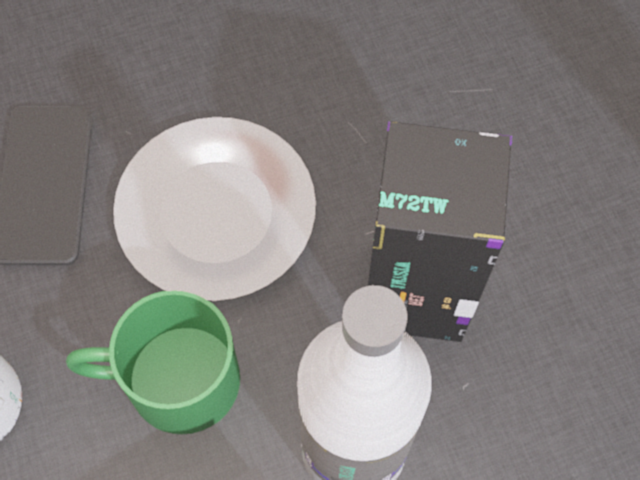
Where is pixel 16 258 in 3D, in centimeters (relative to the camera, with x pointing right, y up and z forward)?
(-23.7, -1.4, 81.0)

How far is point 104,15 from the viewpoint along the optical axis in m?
0.908

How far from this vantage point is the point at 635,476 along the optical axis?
0.753 m

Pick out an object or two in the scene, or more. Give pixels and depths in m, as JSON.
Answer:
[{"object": "bottle", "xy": [362, 391], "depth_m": 0.540}, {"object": "mug", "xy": [170, 361], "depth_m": 0.782}]

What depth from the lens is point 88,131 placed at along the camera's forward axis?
0.854 metres

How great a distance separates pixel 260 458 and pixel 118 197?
235 millimetres

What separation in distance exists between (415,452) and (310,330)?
0.398 ft

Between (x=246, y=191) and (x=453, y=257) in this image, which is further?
(x=246, y=191)

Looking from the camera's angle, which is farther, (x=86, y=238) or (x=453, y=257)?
(x=86, y=238)

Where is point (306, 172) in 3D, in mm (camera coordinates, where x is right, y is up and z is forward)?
(-11, 54, 832)

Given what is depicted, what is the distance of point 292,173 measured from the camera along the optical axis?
834 millimetres

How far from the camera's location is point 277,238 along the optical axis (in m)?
0.815

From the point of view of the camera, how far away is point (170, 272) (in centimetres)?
80.2

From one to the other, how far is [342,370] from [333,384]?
1.5 centimetres

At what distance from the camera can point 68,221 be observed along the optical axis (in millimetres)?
822

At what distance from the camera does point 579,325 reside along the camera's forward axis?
2.619 feet

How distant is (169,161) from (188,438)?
225 millimetres

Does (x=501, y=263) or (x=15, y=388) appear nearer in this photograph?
(x=15, y=388)
